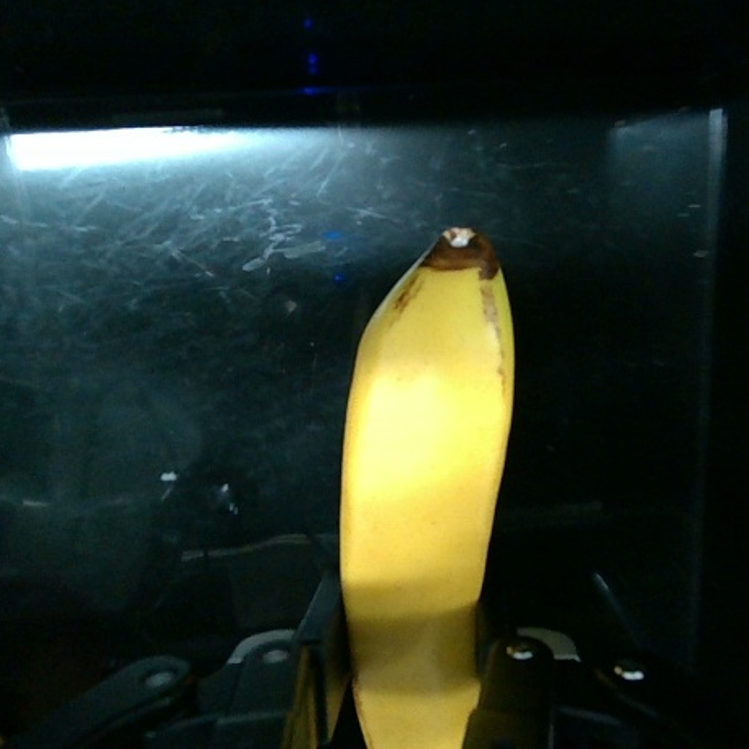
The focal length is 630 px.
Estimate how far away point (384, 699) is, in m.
0.143
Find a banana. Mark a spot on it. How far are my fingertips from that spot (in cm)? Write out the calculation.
Where the fingertips would meet: at (415, 604), depth ≈ 16.4 cm
Banana: at (434, 376), depth ≈ 12.8 cm
Ahead = object depth − fingertip depth = 12.8 − 16.4 = -3.6 cm
Right of the fingertips ≈ 0.6 cm
Down from the fingertips ≈ -6.1 cm
Distance = √(ahead² + right² + down²) = √((-3.6)² + 0.6² + (-6.1)²) = 7.1 cm
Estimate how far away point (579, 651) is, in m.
0.210
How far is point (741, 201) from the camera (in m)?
0.172
